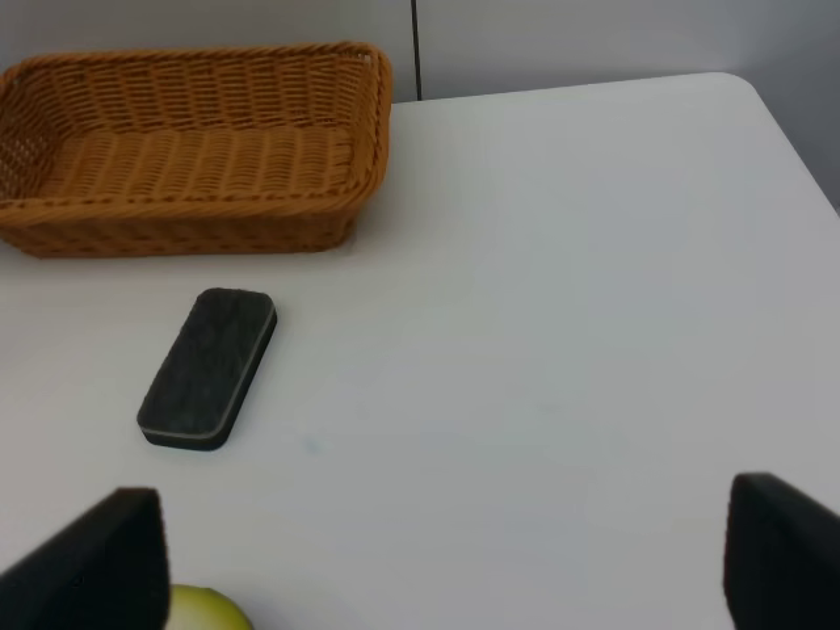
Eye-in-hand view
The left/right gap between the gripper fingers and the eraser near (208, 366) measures 0.12 meters left.
